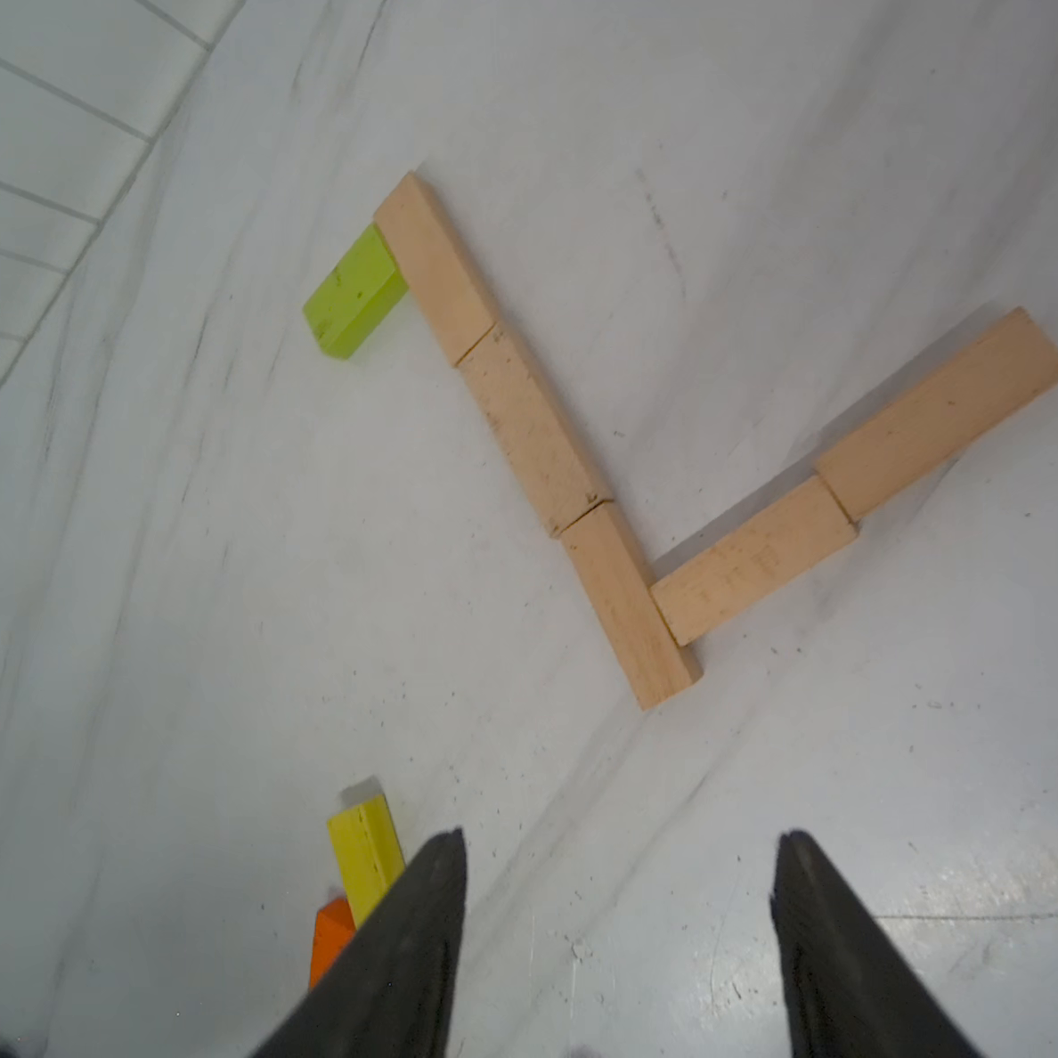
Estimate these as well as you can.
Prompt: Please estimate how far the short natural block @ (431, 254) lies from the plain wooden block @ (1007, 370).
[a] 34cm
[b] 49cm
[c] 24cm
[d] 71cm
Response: c

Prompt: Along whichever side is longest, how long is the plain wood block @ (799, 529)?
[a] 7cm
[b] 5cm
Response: a

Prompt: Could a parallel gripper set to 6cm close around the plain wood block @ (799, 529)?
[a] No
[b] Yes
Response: b

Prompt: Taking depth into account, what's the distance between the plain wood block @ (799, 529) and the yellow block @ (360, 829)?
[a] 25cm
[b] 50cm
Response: a

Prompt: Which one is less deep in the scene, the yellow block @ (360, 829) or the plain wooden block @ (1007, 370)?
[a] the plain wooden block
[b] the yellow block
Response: a

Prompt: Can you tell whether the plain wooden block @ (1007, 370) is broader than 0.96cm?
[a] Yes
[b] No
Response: a

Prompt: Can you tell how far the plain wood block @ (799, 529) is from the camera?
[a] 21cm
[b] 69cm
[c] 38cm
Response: a

